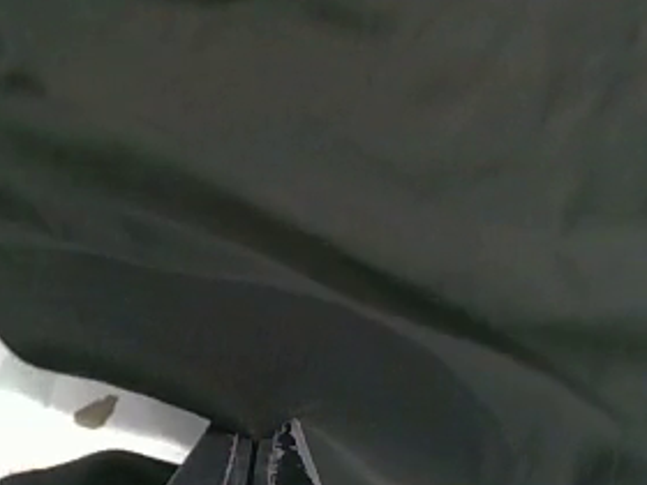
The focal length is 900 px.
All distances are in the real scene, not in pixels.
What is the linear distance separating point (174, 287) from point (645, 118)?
6.45 inches

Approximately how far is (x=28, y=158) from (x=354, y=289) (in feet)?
0.323

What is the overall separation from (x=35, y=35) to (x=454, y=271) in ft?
0.447

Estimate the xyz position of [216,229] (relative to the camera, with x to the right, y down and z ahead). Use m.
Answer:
(-0.030, -0.003, 0.252)

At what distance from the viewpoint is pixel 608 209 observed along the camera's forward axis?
0.961 feet

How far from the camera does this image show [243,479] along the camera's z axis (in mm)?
112

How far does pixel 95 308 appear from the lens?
0.237 metres

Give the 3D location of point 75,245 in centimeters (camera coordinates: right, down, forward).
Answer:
(-6.7, 0.1, 24.2)

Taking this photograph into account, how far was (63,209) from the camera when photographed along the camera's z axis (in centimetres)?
24.0

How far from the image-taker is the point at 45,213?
0.239m

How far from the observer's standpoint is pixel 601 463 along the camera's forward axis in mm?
288

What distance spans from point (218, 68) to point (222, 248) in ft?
0.167

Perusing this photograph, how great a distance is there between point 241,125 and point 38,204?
0.060 meters

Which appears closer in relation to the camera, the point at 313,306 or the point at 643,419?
the point at 313,306

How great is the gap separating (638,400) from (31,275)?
194mm

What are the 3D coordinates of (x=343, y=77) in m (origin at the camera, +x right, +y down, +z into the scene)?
(0.006, -0.048, 0.267)

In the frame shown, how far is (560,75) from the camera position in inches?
11.33

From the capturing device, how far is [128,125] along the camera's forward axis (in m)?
0.245

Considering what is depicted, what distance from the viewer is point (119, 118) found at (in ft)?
0.803
